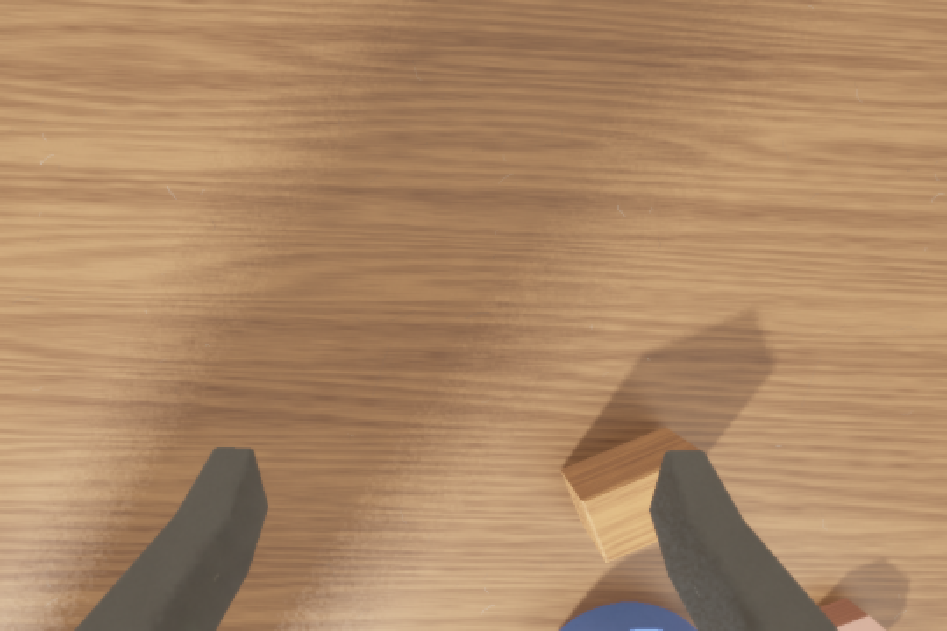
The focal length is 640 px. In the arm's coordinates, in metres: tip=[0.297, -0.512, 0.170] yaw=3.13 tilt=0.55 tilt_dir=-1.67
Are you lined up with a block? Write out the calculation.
Block: at (621, 491)
Going straight down, the gripper lands at: (439, 356)
Error right in the image ≈ 0.077 m
Error up in the image ≈ -0.052 m
Image right, in the arm's axes = (cos(yaw), sin(yaw)) = (cos(3.13), sin(3.13)) = (-1.000, 0.012)
Image up, in the arm's axes = (-sin(yaw), cos(yaw)) = (-0.012, -1.000)
Move = error right * image right + error up * image up = 0.077 * (-1.000, 0.012) + (-0.052) * (-0.012, -1.000) = (-0.076, 0.053) m
New position = tip + move = (0.297, -0.512) + (-0.076, 0.053) = (0.221, -0.459) m
Distance to move = sqrt((-0.076)^2 + 0.053^2) = 0.093 m
Lined up (within 0.02 m)? 0.093 >= 0.02, so no
